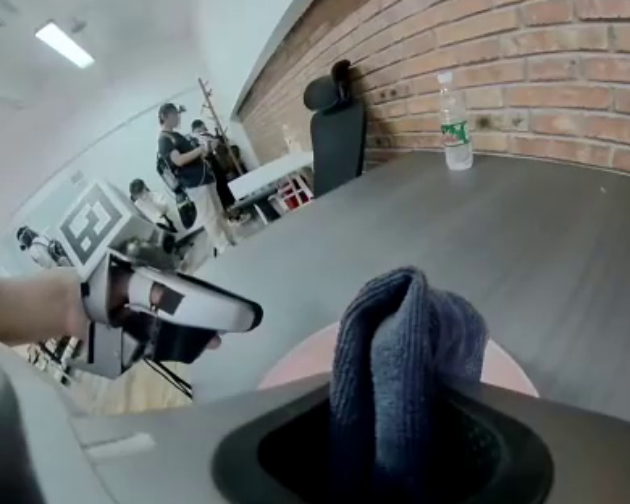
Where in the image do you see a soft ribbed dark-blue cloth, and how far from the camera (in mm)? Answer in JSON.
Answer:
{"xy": [404, 333], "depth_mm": 73}

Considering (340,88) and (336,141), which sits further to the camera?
(336,141)

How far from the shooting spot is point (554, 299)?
0.567 ft

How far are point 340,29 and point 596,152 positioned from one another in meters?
0.984

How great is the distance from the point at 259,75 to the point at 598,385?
2435mm

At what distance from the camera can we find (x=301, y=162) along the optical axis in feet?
4.768

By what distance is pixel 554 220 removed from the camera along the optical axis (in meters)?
0.246

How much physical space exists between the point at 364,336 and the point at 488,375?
0.147 metres

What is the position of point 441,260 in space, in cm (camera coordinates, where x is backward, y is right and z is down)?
(-30.3, 17.2, 1.3)

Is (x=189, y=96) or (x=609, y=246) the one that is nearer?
(x=609, y=246)

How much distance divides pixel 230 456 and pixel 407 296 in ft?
0.236

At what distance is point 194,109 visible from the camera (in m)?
3.281

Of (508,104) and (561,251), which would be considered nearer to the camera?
(561,251)

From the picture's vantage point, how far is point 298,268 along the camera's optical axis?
1.489ft

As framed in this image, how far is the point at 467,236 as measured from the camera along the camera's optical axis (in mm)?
316

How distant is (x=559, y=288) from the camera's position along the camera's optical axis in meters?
0.177

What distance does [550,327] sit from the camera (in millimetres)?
158

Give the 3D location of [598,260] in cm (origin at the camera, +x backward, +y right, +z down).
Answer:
(-16.4, 32.8, 1.3)
